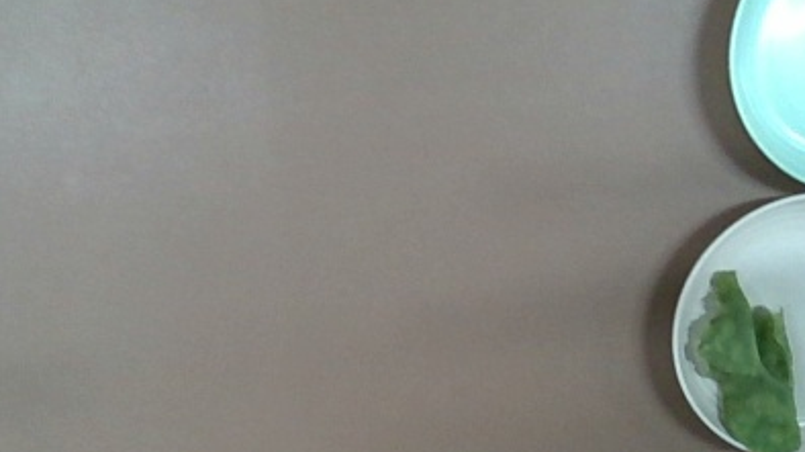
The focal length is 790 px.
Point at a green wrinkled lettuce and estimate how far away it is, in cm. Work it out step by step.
Pixel: (740, 350)
Edges: (731, 269), (750, 448)
Size in pixels = sqrt((750 - 731)^2 + (448 - 269)^2) = 180 px
True size ≈ 13.1 cm
Depth = focal length * true size / size in pixels = 790 * 13.1 / 180 = 57.5 cm
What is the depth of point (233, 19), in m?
0.541
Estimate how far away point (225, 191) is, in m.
0.563
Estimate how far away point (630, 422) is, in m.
0.601
